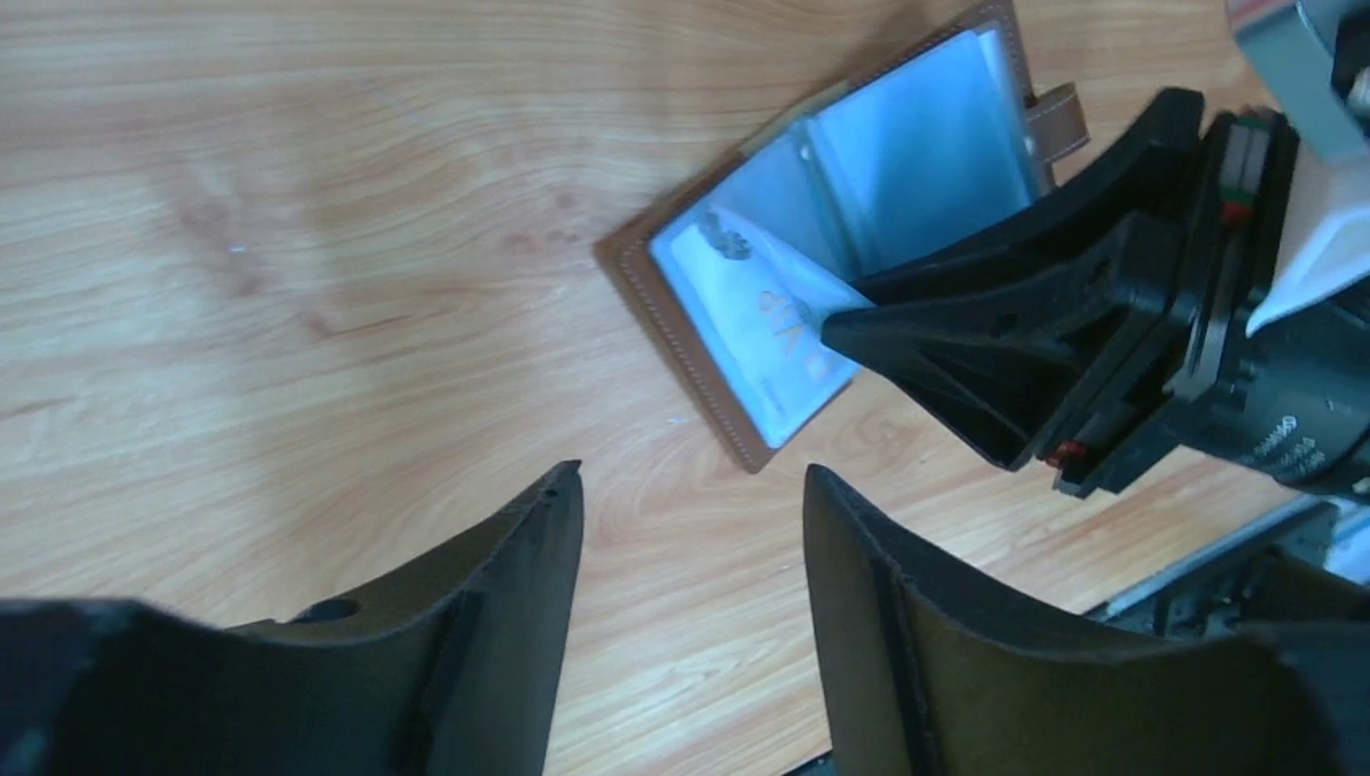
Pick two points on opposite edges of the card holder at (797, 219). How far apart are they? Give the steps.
Real size ≈ 17.7 cm
Edge pixels: (674, 360), (1061, 87)
Size in pixels = sqrt((1061 - 674)^2 + (360 - 87)^2) = 474 px
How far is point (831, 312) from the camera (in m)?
0.240
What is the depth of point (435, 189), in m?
0.194
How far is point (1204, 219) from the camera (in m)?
0.147
